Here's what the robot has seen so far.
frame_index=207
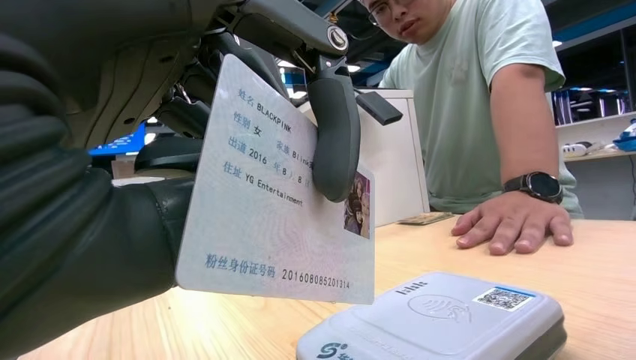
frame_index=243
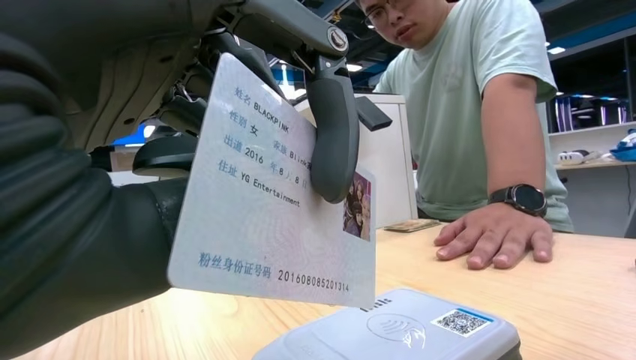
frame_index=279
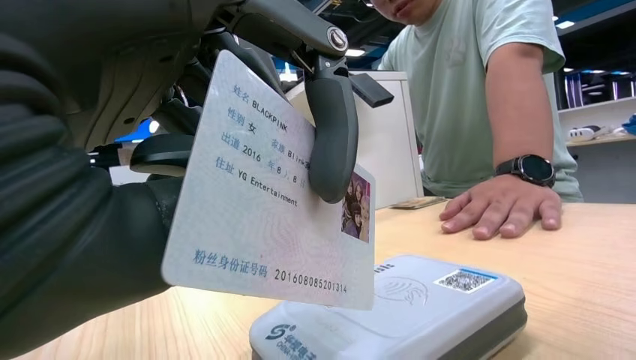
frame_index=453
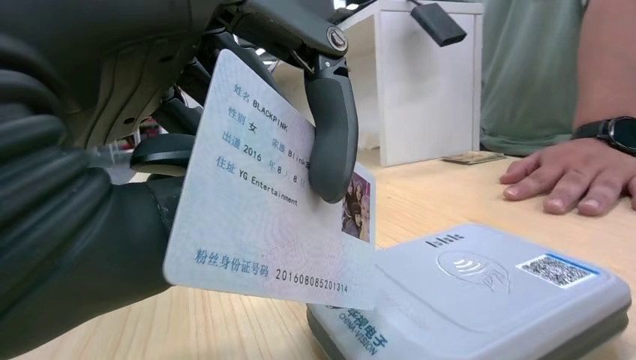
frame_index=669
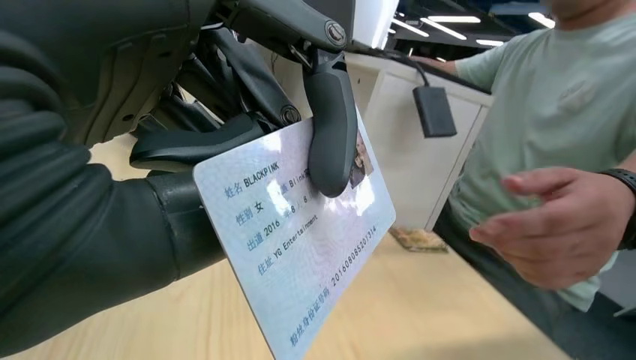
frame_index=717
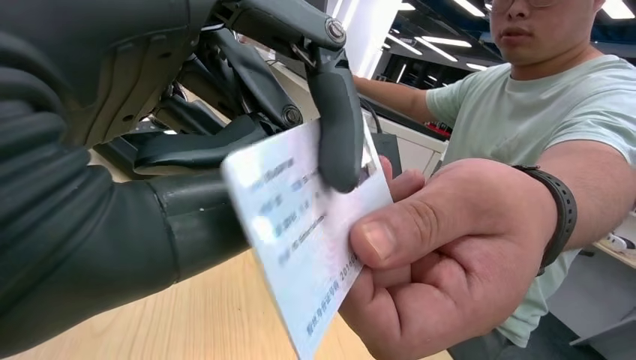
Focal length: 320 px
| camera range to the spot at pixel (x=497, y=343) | 24.0 inches |
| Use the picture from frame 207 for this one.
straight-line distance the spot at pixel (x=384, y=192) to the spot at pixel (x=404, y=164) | 2.7 inches |
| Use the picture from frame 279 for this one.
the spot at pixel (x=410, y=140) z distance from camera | 23.2 inches |
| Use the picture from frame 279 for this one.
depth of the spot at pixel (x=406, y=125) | 23.0 inches |
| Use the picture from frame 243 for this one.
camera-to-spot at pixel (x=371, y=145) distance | 22.0 inches |
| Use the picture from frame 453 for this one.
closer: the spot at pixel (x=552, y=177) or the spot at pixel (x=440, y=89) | the spot at pixel (x=552, y=177) |
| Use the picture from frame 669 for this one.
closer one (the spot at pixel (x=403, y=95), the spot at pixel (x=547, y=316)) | the spot at pixel (x=403, y=95) |
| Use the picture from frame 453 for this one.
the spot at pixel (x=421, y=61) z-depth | 18.8 inches |
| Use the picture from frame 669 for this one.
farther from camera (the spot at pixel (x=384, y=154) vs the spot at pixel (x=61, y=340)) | the spot at pixel (x=384, y=154) |
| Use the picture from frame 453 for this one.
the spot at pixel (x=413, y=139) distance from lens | 19.6 inches |
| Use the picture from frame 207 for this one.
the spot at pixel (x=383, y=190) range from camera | 22.0 inches |
